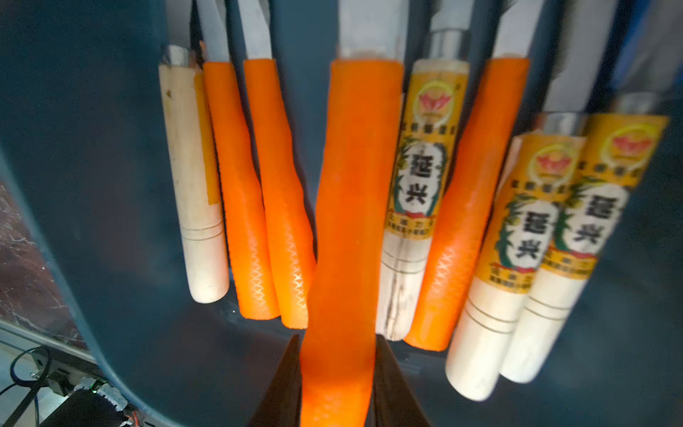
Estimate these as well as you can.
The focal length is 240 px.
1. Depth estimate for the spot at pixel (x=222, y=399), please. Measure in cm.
Close to 14.6 cm.
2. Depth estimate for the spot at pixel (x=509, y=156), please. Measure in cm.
Close to 10.2 cm.
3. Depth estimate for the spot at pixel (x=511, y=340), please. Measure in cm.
Close to 12.4 cm.
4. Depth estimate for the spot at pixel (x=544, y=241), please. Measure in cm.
Close to 10.0 cm.
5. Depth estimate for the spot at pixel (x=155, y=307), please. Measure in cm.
Close to 14.7 cm.
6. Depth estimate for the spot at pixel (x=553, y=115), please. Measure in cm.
Close to 9.0 cm.
